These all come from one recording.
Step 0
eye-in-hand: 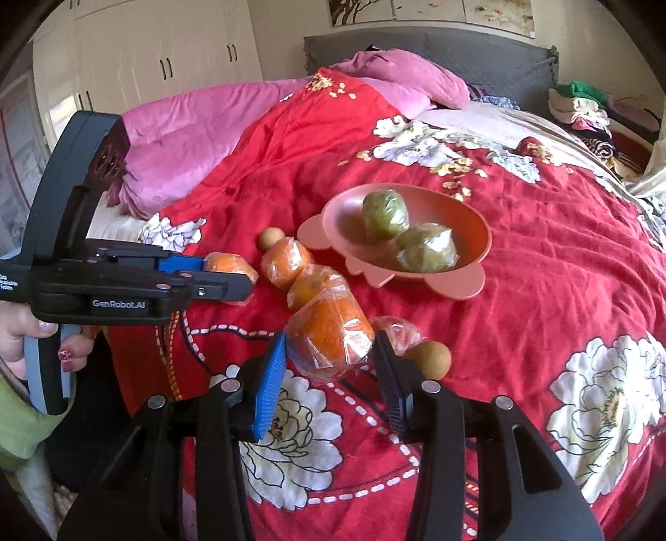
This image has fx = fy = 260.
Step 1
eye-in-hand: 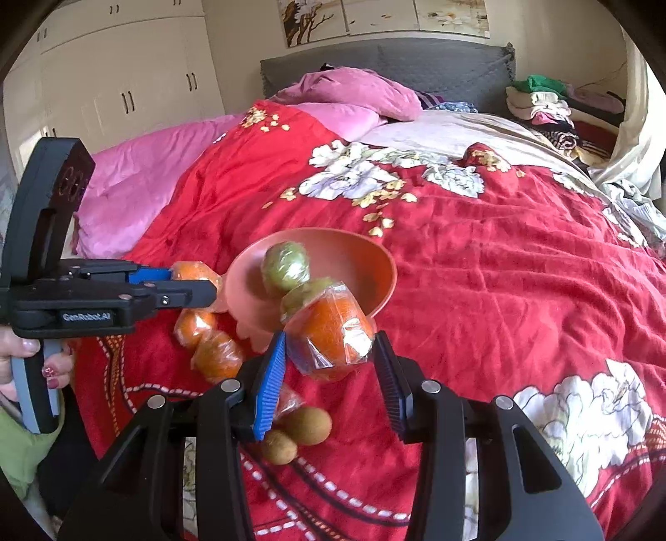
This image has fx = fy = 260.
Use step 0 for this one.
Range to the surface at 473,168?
Maybe 30.3 cm.
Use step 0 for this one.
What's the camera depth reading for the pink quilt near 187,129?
Roughly 38.5 cm.
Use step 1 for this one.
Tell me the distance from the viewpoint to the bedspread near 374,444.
Looks like 12.4 cm.
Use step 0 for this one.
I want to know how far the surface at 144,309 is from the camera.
Looks like 9.4 cm.
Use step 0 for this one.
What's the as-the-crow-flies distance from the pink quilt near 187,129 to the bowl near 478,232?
roughly 51.5 cm
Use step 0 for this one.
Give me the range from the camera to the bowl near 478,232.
20.0 cm from the camera.
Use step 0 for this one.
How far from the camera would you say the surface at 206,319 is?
18.6 cm from the camera.
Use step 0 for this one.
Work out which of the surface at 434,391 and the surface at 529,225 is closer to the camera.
The nearer one is the surface at 434,391.
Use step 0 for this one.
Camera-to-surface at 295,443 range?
It's roughly 11.9 cm from the lens.
